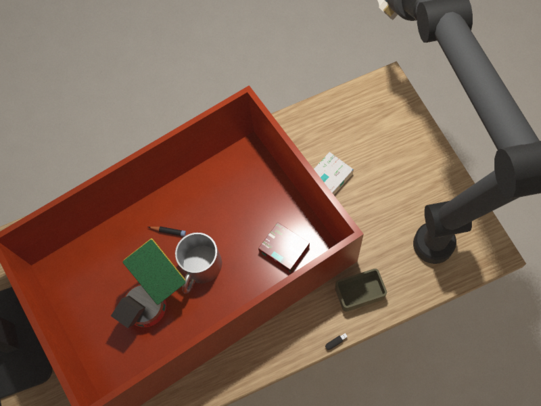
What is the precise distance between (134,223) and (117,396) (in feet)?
1.373

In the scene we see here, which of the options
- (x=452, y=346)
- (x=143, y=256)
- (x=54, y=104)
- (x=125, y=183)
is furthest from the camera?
(x=54, y=104)

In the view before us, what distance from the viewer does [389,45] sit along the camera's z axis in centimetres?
230.1

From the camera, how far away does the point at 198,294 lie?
4.352ft

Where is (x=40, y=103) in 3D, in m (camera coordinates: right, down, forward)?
(-0.835, -0.362, 2.295)

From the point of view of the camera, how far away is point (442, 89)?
87.29 inches

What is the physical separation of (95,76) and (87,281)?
1188 millimetres

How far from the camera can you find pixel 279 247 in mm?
1329

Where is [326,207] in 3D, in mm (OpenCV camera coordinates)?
(112, 9, 1267)

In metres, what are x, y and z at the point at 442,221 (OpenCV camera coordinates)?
(0.314, 0.034, 1.153)

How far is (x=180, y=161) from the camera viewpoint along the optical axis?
4.547ft

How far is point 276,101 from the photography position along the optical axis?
2.238 meters

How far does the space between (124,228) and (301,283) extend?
0.435 m

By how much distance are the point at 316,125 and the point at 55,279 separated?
67.5 cm

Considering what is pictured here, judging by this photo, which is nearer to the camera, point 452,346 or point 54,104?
point 452,346

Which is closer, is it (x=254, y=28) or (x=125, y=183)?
(x=125, y=183)

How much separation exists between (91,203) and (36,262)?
19.8 centimetres

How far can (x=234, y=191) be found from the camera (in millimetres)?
1413

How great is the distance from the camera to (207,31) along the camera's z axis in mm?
2374

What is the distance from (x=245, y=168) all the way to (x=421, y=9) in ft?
1.860

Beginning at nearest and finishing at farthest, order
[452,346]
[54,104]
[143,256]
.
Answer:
1. [143,256]
2. [452,346]
3. [54,104]

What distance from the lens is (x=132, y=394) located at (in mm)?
1142
